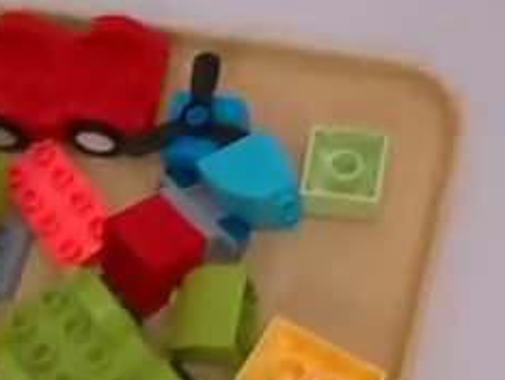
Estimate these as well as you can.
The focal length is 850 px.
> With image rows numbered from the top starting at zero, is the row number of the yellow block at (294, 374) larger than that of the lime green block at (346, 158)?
yes
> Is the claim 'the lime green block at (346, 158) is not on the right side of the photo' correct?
no
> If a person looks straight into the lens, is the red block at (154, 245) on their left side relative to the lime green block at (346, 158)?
no
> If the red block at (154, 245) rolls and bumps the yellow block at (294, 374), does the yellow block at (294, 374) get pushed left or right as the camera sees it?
right
